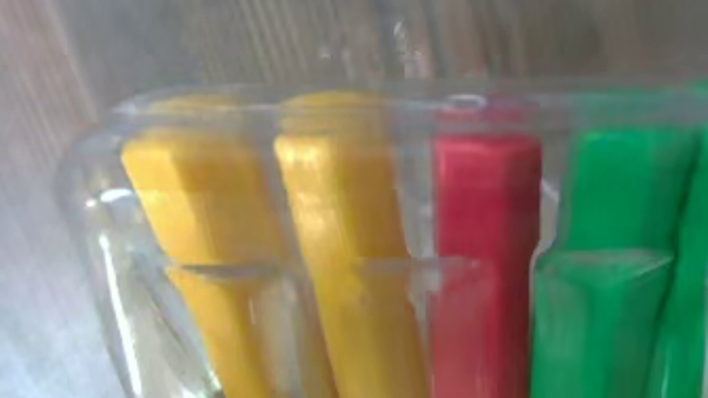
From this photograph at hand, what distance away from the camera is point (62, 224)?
0.604 ft

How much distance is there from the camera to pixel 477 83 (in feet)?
0.512

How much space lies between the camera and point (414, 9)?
0.499 feet

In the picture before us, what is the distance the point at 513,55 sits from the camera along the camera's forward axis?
0.501 feet

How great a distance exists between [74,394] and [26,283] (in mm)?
35

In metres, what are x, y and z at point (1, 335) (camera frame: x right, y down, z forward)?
(-0.091, 0.036, 0.198)

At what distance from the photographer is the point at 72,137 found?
0.175m

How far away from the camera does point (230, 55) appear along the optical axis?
16.2cm

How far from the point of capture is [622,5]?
14.5 cm

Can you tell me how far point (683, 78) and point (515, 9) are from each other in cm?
4.3

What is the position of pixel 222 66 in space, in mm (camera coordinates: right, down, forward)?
(-29, -31, 163)

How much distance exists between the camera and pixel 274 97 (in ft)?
0.539

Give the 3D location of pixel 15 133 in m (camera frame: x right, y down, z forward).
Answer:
(-0.079, -0.016, 0.177)

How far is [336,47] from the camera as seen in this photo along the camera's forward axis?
0.519ft
